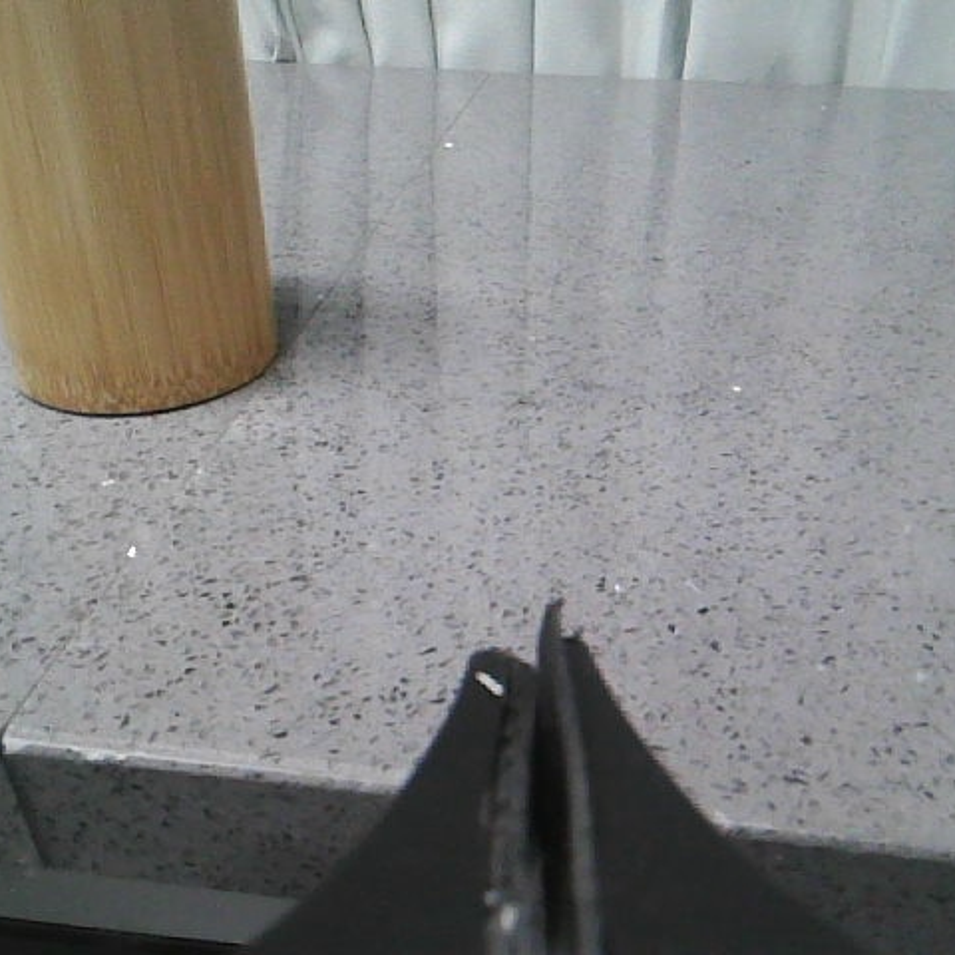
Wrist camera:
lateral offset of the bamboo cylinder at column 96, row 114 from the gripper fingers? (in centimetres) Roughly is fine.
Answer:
left: 11
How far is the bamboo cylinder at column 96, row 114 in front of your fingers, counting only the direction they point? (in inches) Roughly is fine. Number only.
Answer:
6
